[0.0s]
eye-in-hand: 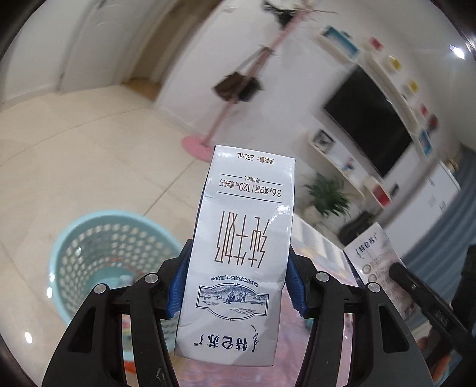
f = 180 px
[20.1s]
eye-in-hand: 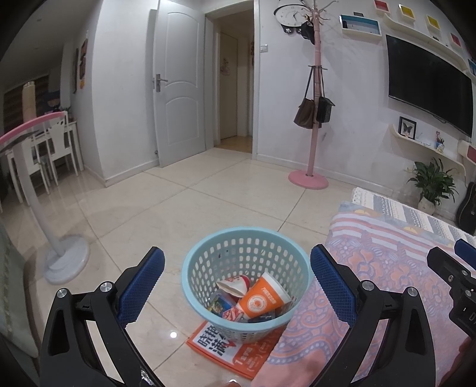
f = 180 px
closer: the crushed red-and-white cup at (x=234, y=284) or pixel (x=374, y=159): the crushed red-and-white cup at (x=234, y=284)
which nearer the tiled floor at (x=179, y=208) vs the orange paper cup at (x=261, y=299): the orange paper cup
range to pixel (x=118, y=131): 1371 mm
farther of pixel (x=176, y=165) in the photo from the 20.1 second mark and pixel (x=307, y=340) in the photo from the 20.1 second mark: pixel (x=176, y=165) in the photo from the 20.1 second mark
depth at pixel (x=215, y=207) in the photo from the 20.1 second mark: 1167 mm
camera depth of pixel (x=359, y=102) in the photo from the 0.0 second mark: 1238 mm
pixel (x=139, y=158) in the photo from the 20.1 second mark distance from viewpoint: 1677 mm
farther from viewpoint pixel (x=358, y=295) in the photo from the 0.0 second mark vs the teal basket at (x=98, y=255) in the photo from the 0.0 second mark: the teal basket at (x=98, y=255) in the photo from the 0.0 second mark
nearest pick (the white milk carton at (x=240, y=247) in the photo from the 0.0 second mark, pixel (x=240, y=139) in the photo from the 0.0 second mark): the white milk carton at (x=240, y=247) in the photo from the 0.0 second mark
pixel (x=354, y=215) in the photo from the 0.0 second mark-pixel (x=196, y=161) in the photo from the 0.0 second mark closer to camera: pixel (x=196, y=161) in the photo from the 0.0 second mark
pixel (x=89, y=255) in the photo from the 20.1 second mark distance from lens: 702 mm
